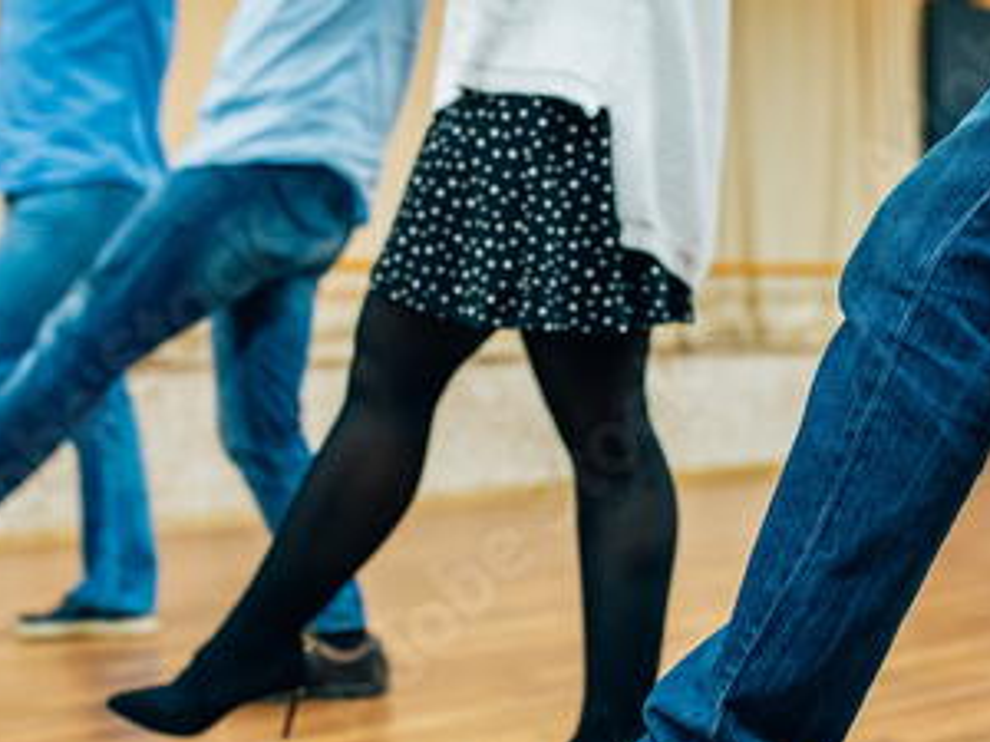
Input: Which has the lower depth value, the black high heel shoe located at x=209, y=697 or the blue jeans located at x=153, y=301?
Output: the black high heel shoe
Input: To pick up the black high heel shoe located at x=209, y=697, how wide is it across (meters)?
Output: 0.07 meters
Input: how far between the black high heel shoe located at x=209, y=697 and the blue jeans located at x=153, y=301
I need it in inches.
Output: 24 inches
